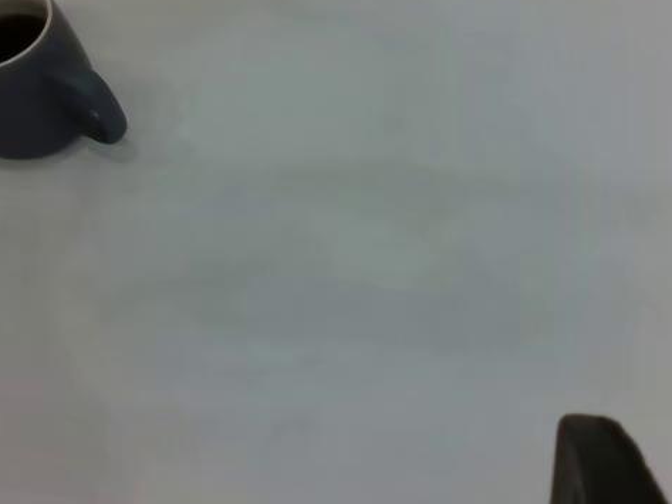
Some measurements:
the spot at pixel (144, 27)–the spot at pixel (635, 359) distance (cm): 41
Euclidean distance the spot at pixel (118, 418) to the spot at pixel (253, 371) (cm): 8
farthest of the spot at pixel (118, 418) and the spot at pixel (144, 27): spot at pixel (144, 27)
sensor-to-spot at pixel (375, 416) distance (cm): 49
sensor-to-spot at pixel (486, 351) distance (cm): 51
